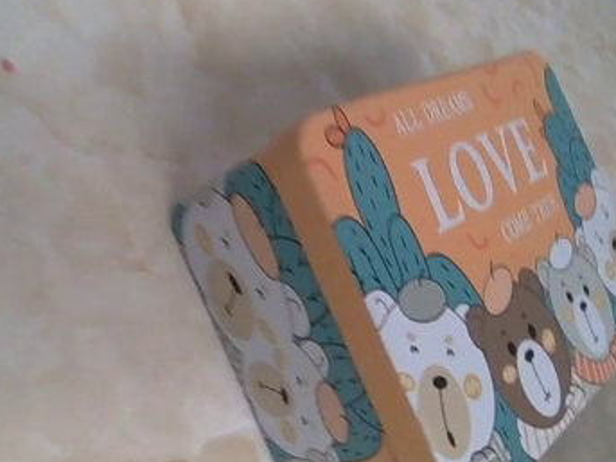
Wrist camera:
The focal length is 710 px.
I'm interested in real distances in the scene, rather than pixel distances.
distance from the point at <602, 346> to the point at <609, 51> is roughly 374 mm
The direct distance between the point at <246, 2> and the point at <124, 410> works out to 189 mm.
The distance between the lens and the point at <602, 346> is 284 mm.
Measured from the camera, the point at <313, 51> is 339 mm away.
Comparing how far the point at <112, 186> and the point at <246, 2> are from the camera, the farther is the point at <246, 2>.
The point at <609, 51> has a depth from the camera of 588 mm.
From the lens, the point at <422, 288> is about 220 mm away.
